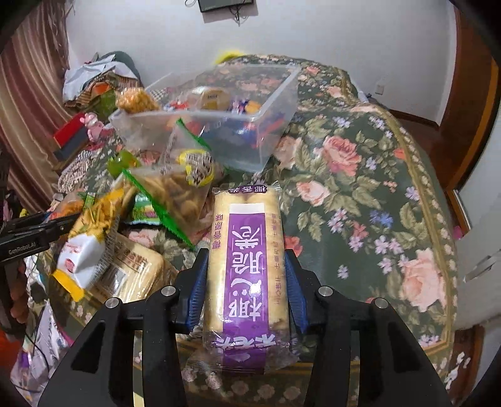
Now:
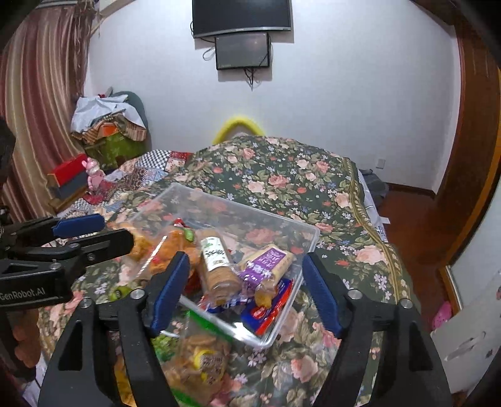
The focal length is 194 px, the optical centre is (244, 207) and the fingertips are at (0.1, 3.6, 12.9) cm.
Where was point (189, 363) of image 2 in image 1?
[173, 158]
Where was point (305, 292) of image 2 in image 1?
[300, 124]
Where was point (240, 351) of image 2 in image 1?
[238, 180]
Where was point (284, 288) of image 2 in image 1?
[276, 116]
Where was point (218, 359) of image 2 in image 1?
[206, 158]
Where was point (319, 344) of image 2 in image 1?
[326, 169]
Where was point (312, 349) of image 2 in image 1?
[318, 175]
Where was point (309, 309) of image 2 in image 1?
[306, 136]
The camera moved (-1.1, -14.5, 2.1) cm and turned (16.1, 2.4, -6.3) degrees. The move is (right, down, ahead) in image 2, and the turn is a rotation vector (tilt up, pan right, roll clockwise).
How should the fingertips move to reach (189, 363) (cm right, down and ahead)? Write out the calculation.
Same point in image 1: (173, 158)
Lens distortion: too large to triangulate
Depth ≈ 13.0 cm
Right of the camera ≈ -5.1 cm
Down from the camera ≈ 14.2 cm
Offset = (right, down, depth) − fingertips = (-5.1, 14.2, 13.0) − (0.1, 3.6, 12.9) = (-5.2, 10.6, 0.1) cm
Would closing now pinch that exact spot? no
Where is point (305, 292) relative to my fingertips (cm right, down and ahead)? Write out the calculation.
Same point in image 1: (300, 124)
Lens distortion: too large to triangulate
Depth ≈ 23.4 cm
Right of the camera ≈ 8.2 cm
Down from the camera ≈ 11.4 cm
Offset = (right, down, depth) − fingertips = (8.2, 11.4, 23.4) − (0.1, 3.6, 12.9) = (8.1, 7.8, 10.5) cm
Would closing now pinch that exact spot? no
